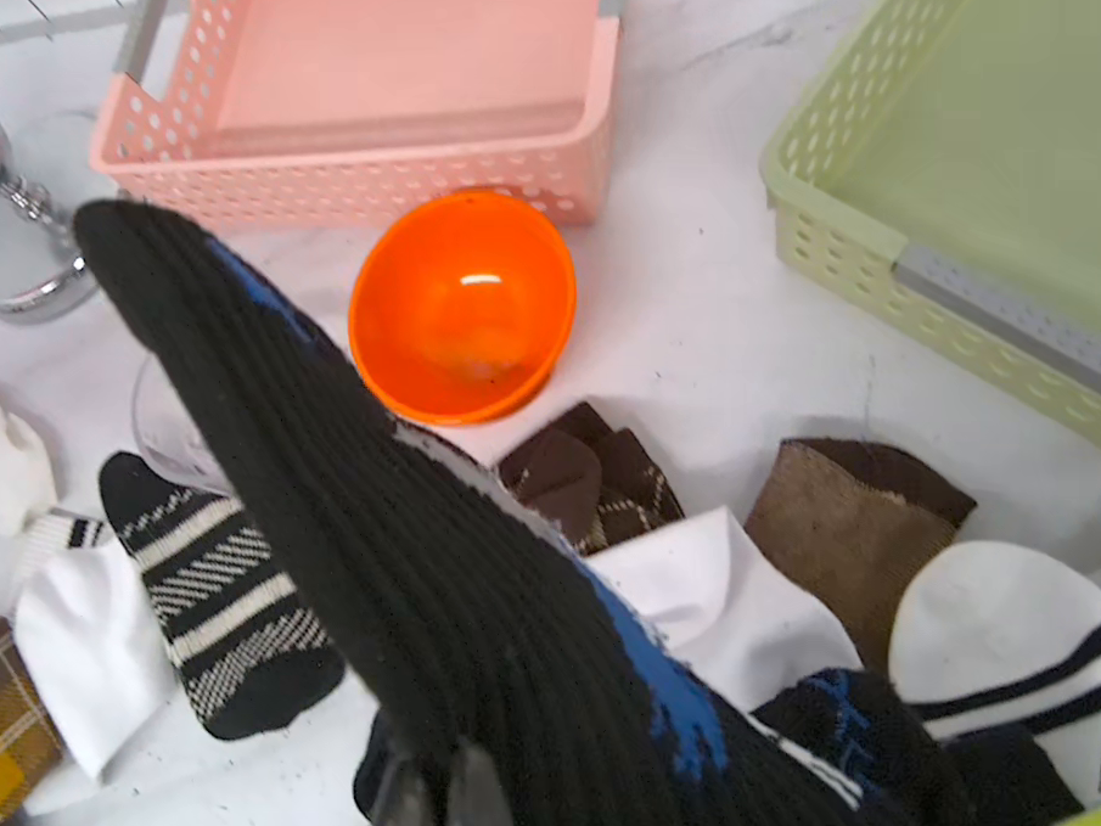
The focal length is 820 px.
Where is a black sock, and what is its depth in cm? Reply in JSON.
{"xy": [259, 666], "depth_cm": 38.1}
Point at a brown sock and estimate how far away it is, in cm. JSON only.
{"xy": [852, 520], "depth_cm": 33.1}
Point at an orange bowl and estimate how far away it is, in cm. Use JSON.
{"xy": [470, 286], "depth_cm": 42.4}
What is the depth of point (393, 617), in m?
0.098
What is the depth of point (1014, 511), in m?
0.326
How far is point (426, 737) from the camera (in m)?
0.090
